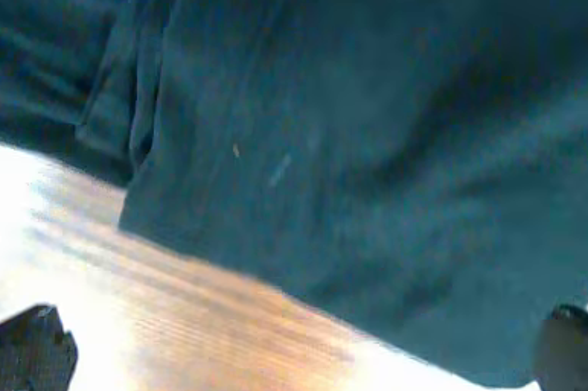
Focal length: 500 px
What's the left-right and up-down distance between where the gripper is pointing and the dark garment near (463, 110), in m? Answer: 0.041 m to the right; 0.040 m up
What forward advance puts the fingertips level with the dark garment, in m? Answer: approx. 0.053 m
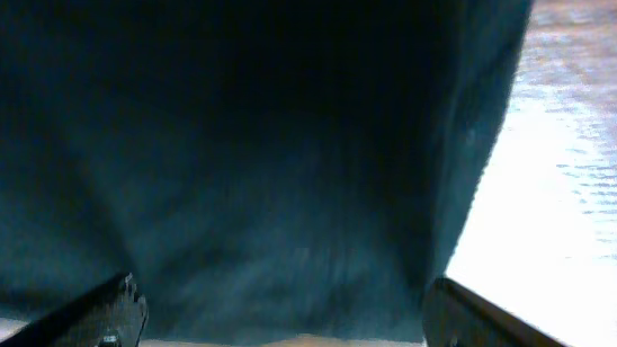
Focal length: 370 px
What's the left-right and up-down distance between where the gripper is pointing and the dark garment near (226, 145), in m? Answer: 0.013 m to the left; 0.047 m up
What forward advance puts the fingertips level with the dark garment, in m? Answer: approx. 0.009 m
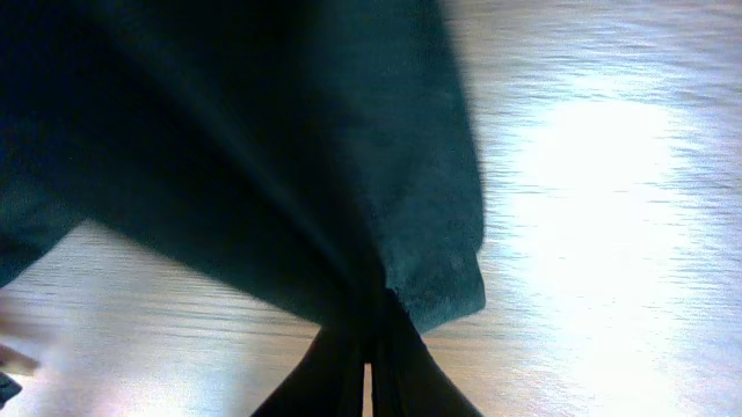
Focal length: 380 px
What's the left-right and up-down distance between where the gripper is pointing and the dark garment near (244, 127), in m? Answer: 0.029 m to the left; 0.051 m up
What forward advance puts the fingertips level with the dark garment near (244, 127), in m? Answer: approx. 0.016 m
